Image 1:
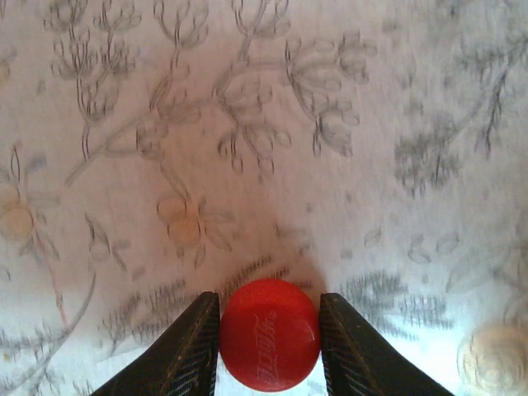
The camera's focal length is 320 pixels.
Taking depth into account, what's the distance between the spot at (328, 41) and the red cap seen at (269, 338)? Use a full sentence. Between the spot at (328, 41) and the red cap seen at (269, 338), the distance is 8.3 centimetres.
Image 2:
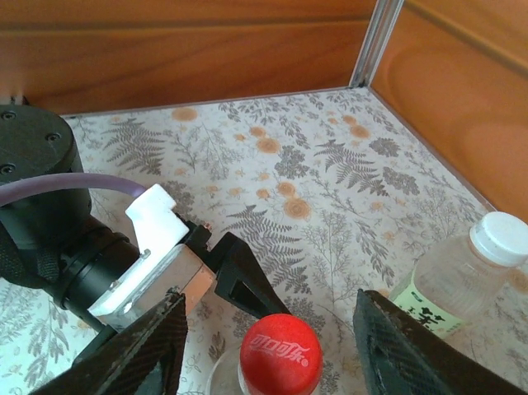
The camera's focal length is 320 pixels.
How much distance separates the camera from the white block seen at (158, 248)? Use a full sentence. The camera sees the white block seen at (158, 248) at a depth of 15.1 centimetres.
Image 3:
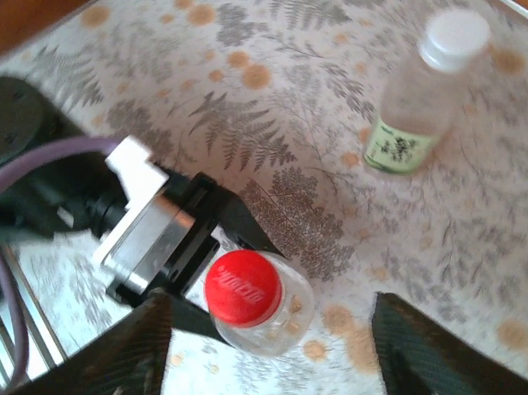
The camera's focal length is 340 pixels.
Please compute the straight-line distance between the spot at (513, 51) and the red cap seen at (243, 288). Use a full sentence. The distance of the spot at (513, 51) from the red cap seen at (243, 288) is about 50.3 centimetres.
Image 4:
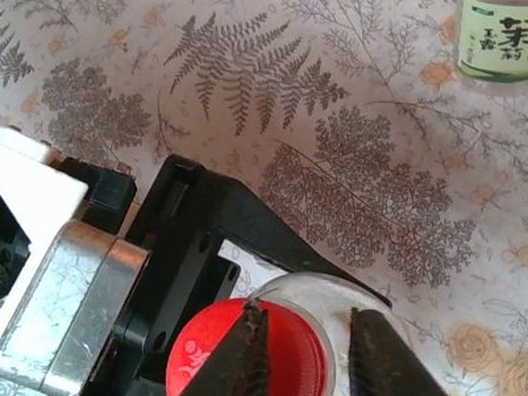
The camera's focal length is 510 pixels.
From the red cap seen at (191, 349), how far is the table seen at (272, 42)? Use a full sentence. The vector from the red cap seen at (191, 349) to the table seen at (272, 42) has a length of 33.2 centimetres.
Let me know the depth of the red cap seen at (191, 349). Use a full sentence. The photo places the red cap seen at (191, 349) at a depth of 10.9 centimetres.
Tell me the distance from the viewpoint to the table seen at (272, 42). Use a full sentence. The z-distance from the camera to the table seen at (272, 42) is 40.2 centimetres.
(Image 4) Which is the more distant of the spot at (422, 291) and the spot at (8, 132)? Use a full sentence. Comparing the spot at (422, 291) with the spot at (8, 132), the object at greater depth is the spot at (422, 291).
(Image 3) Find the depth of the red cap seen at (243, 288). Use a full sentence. Along the camera's viewing axis, the red cap seen at (243, 288) is 13.1 centimetres out.
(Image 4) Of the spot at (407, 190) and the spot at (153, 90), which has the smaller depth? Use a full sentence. From the camera's viewpoint, the closer of the spot at (407, 190) and the spot at (153, 90) is the spot at (407, 190).
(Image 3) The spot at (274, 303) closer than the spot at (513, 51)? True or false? true
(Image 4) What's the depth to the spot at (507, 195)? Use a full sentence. The distance between the lens and the spot at (507, 195) is 32.4 centimetres.
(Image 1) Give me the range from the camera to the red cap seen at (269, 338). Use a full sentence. The photo places the red cap seen at (269, 338) at a depth of 8.6 centimetres.
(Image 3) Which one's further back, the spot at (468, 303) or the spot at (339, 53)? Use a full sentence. Depth comparison of the spot at (468, 303) and the spot at (339, 53): the farther is the spot at (339, 53).
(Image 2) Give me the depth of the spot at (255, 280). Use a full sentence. The spot at (255, 280) has a depth from the camera of 21.3 centimetres.
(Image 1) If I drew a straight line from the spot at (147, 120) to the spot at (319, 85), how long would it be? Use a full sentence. The distance of the spot at (147, 120) from the spot at (319, 85) is about 5.2 centimetres.
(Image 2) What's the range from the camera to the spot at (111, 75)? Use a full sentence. The spot at (111, 75) lies at roughly 60.3 centimetres from the camera.
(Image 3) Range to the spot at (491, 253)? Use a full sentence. The spot at (491, 253) sits 35.5 centimetres from the camera.
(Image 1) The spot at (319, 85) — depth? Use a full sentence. The camera's distance to the spot at (319, 85) comes out to 9.2 centimetres.
